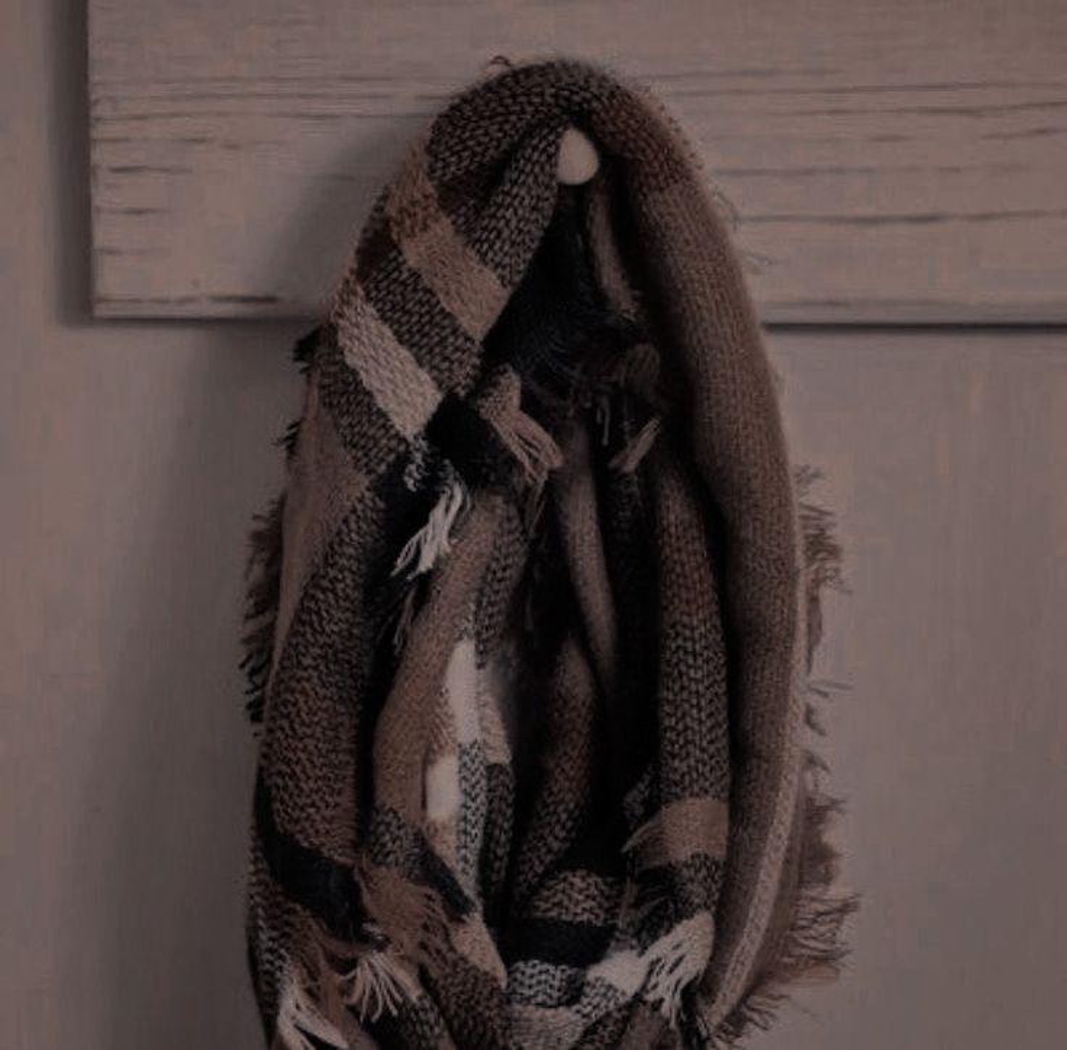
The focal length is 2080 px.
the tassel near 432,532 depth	31 inches
